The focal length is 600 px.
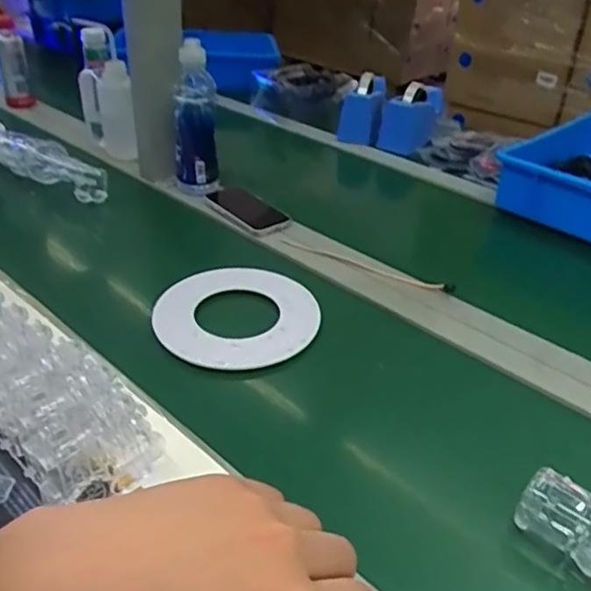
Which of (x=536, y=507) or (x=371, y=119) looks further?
(x=371, y=119)

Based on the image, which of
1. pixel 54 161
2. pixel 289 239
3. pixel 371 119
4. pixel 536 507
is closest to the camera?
pixel 536 507

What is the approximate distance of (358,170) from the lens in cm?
131.6

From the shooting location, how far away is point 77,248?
1106 mm

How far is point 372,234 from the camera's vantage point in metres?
1.540

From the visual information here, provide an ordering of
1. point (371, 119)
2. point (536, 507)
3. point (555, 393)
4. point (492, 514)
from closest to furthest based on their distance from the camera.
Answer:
point (536, 507) < point (555, 393) < point (492, 514) < point (371, 119)

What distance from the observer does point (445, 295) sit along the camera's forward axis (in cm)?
76.9

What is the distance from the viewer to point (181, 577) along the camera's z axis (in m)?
0.218

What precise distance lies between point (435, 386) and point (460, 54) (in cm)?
173.4

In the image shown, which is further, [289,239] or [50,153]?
[50,153]

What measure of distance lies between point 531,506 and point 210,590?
1.121 ft

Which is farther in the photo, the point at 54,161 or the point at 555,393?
the point at 54,161

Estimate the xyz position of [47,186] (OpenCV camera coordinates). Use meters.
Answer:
(-0.421, -0.186, 1.012)

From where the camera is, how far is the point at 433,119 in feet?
3.939

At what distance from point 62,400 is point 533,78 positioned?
6.338ft

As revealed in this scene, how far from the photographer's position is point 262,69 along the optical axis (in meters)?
1.278

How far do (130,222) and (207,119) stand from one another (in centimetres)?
21.8

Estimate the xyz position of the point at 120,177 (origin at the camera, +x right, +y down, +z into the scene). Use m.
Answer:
(-0.285, -0.193, 0.970)

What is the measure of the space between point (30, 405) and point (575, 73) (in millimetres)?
1917

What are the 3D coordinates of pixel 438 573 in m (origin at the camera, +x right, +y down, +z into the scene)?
(0.178, 0.347, 0.745)

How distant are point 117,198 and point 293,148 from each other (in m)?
0.485

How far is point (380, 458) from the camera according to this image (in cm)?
75.1

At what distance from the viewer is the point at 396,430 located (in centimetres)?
73.5
